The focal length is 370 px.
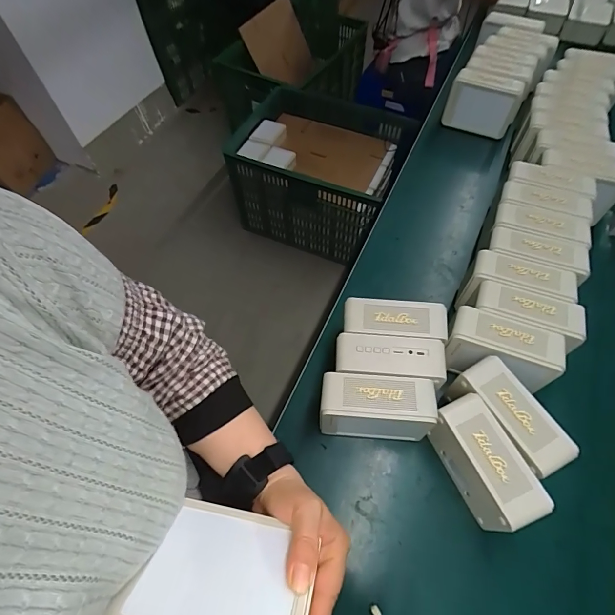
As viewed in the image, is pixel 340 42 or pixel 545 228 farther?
pixel 340 42

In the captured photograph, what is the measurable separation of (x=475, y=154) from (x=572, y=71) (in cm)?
24.6

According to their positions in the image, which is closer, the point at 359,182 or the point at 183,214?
the point at 359,182

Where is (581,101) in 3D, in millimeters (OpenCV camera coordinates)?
(544, -409, 741)

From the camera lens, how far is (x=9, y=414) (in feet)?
0.57

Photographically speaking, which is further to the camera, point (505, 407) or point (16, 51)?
point (16, 51)

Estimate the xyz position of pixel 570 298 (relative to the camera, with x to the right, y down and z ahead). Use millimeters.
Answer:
(357, -12, 507)

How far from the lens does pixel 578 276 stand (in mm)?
533

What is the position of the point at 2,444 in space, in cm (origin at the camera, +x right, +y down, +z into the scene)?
(-13.8, 6.2, 16.8)

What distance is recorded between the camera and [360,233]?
4.735 ft

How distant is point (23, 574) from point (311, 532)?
17.6 cm

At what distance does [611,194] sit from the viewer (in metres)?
0.65

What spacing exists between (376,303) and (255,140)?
4.010 feet

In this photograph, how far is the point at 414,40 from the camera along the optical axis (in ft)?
4.38

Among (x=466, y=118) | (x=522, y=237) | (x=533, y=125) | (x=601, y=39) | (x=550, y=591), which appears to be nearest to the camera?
(x=550, y=591)

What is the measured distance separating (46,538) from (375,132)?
169.2 cm

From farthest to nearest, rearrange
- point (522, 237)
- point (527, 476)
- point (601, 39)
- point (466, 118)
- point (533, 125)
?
point (601, 39), point (466, 118), point (533, 125), point (522, 237), point (527, 476)

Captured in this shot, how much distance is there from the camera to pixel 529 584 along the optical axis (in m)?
0.45

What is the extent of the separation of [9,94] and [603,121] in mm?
2314

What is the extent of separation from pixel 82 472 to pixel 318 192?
1.25 m

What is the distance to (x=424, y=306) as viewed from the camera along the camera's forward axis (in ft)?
1.67

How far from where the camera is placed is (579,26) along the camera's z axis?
3.205ft

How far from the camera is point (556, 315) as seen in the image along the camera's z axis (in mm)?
495
